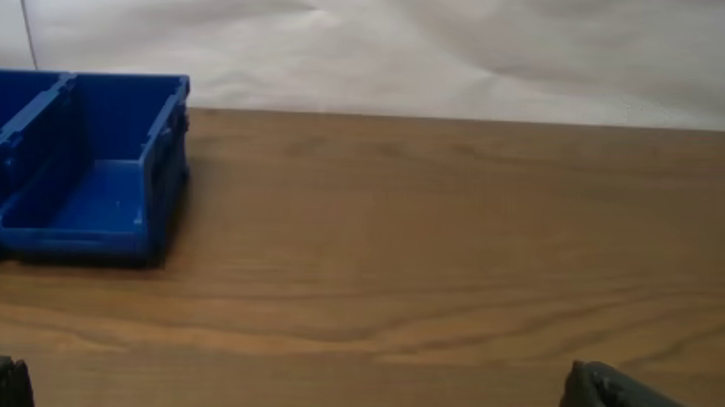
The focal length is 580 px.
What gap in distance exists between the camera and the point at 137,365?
0.305 meters

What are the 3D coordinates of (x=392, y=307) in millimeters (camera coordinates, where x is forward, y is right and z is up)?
(368, 18, -66)

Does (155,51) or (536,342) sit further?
(155,51)

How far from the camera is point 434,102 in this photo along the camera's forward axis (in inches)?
23.72

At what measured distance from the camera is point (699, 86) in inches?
24.87

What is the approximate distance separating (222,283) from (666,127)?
529mm

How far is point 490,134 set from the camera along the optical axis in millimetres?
614

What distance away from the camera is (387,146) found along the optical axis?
56.7cm

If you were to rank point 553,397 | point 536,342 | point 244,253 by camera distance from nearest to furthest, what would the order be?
point 553,397 < point 536,342 < point 244,253

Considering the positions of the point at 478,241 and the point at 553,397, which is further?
the point at 478,241

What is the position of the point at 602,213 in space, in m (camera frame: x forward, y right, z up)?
(0.497, 0.197, -0.007)

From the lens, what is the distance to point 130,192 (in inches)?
17.57

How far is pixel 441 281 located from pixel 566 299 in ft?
0.266

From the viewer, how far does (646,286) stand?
41.6 cm

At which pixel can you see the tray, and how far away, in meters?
[86, 155], 0.462 meters

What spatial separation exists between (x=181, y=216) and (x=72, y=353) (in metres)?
0.145

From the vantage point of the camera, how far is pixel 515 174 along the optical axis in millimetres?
542

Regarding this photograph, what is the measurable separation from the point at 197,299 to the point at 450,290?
16.5 cm
